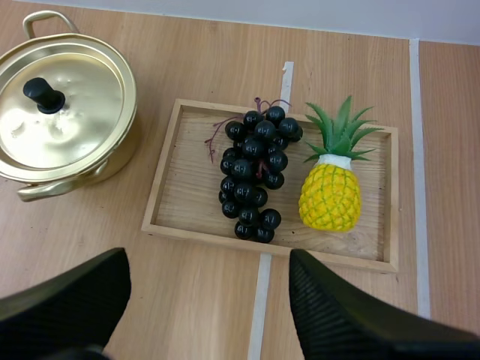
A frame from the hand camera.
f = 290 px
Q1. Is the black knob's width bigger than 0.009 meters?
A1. yep

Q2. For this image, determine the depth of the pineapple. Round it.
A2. 0.27 meters

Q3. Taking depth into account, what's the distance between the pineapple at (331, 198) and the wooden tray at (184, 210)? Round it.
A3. 0.16 meters

